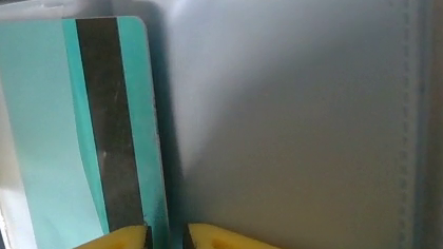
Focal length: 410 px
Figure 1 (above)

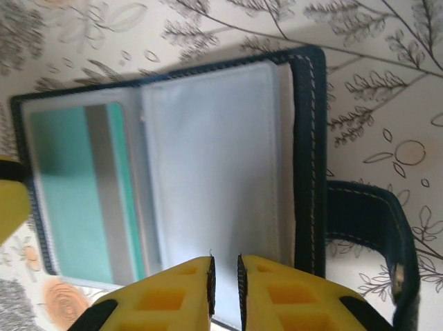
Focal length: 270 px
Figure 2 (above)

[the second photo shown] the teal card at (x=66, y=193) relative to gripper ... left by 8 cm / up by 0 cm / forward by 4 cm
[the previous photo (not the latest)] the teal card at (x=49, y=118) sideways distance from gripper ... left by 3 cm
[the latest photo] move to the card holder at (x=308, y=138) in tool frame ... right by 3 cm / up by 4 cm / forward by 1 cm
